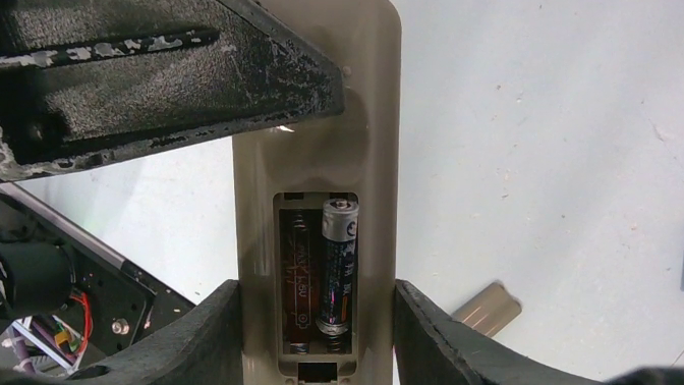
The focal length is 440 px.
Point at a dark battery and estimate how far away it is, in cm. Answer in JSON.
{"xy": [340, 208], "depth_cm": 11.7}
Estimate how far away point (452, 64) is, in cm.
27.4
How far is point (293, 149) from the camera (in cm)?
11.7
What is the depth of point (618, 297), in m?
0.253
